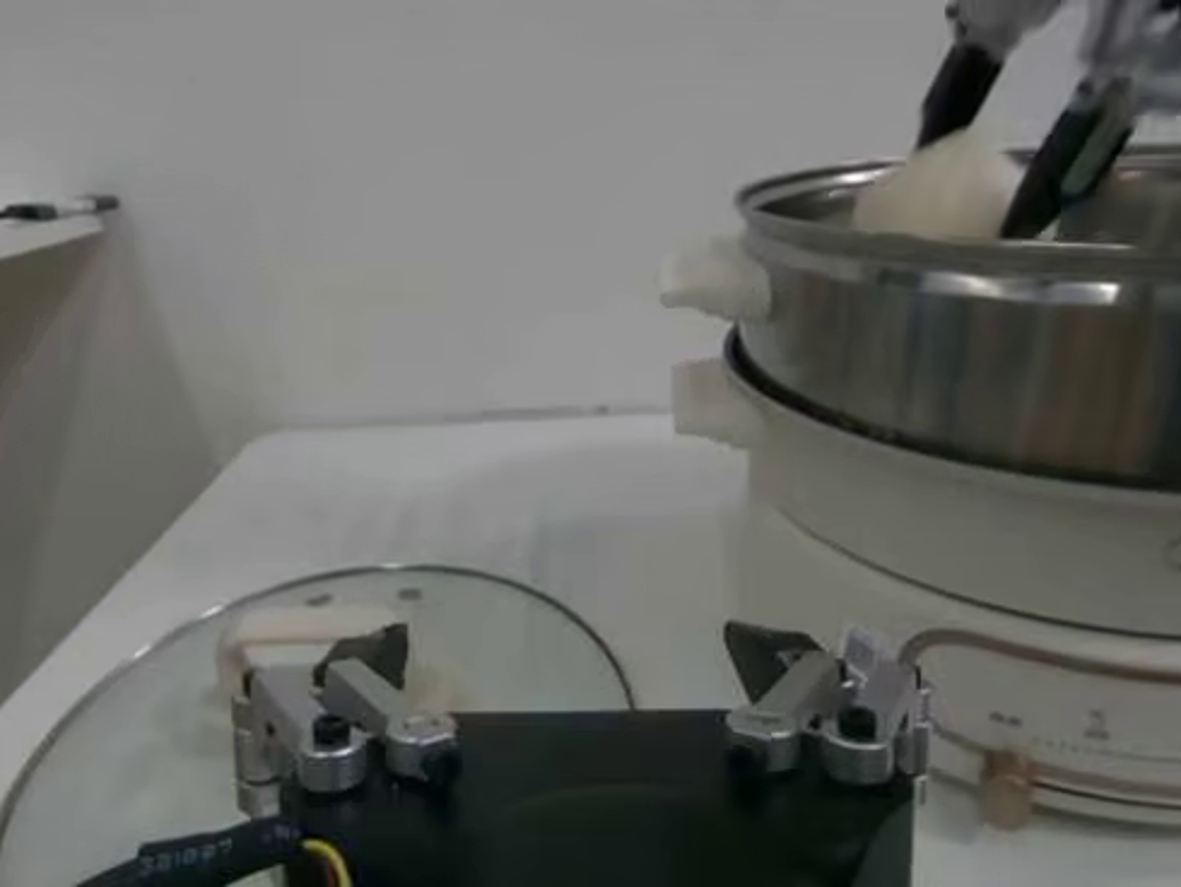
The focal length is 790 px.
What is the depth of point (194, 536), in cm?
57.4
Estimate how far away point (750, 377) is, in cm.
35.8
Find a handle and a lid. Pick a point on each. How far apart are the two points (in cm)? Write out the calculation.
Handle: at (717, 280), depth ≈ 33.5 cm
Lid: at (121, 784), depth ≈ 36.0 cm
Gap across the image ≈ 34.9 cm
Depth gap = 36.0 - 33.5 = 2.5 cm
Straight-line distance = √(gap across the image² + depth gap²) = √(34.9² + 2.5²) = 35.0 cm
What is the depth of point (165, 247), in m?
0.683
